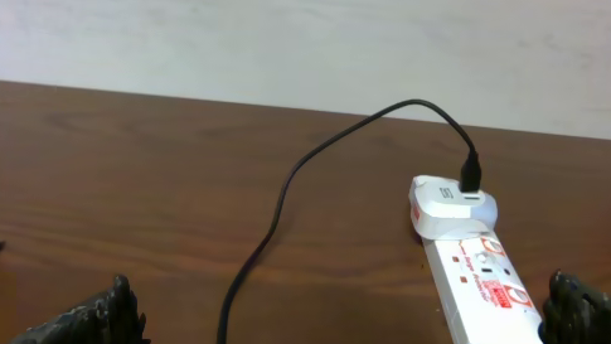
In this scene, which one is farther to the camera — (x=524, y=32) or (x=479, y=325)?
(x=524, y=32)

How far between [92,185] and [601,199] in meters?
0.577

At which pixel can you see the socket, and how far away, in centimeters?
[483, 284], 30.2 centimeters

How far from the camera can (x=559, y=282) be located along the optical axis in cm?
9.1

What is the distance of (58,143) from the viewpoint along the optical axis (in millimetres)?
502

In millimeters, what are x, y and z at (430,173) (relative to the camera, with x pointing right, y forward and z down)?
(154, 495, 2)

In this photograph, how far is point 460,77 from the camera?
592mm

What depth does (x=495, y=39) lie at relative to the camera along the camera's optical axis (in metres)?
0.561

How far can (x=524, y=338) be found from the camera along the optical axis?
0.264 m

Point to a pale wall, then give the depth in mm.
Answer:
(313, 13), 561 mm

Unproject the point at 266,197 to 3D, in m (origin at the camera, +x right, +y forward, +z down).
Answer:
(-0.040, 0.432, 0.026)

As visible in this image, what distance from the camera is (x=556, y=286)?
9.2cm

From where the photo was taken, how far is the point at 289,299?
316 millimetres

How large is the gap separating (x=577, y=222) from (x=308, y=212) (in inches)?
11.68

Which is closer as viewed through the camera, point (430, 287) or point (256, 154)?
point (430, 287)

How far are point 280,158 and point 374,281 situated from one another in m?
0.220

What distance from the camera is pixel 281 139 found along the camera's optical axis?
1.807ft

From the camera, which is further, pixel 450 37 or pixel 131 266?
pixel 450 37

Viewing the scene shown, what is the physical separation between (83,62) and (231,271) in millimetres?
451

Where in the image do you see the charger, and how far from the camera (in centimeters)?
(450,209), 33.7 centimeters
